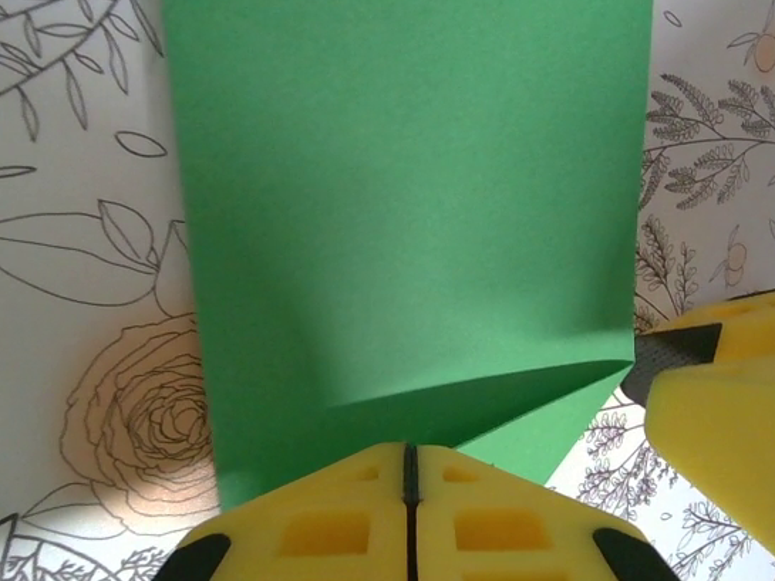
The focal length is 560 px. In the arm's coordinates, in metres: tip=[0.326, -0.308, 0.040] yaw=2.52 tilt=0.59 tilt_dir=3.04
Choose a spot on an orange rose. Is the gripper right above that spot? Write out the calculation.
Orange rose: pixel (137, 438)
Spot straight below the gripper: (361, 428)
Offset right in the image: about -0.040 m
Offset up in the image: about 0.007 m
Image right, in the arm's axes = (cos(yaw), sin(yaw)) = (cos(2.52), sin(2.52)) = (-0.813, 0.582)
Image up, in the arm's axes = (-sin(yaw), cos(yaw)) = (-0.582, -0.813)
Move = offset right * image right + offset up * image up = -0.040 * (-0.813, 0.582) + 0.007 * (-0.582, -0.813) = (0.028, -0.029) m
New position = tip + move = (0.326, -0.308) + (0.028, -0.029) = (0.354, -0.337) m
Distance to move = sqrt(0.028^2 + (-0.029)^2) = 0.040 m
Lined up (within 0.02 m)? 0.040 >= 0.02, so no
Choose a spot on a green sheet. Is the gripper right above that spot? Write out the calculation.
Green sheet: pixel (410, 104)
Spot straight below the gripper: (361, 428)
Offset right in the image: about 0.010 m
Offset up in the image: about 0.063 m
Image right, in the arm's axes = (cos(yaw), sin(yaw)) = (cos(2.52), sin(2.52)) = (-0.813, 0.582)
Image up, in the arm's axes = (-sin(yaw), cos(yaw)) = (-0.582, -0.813)
Move = offset right * image right + offset up * image up = 0.010 * (-0.813, 0.582) + 0.063 * (-0.582, -0.813) = (-0.045, -0.045) m
New position = tip + move = (0.326, -0.308) + (-0.045, -0.045) = (0.281, -0.353) m
Distance to move = sqrt((-0.045)^2 + (-0.045)^2) = 0.064 m
Lined up (within 0.02 m)? 0.064 >= 0.02, so no
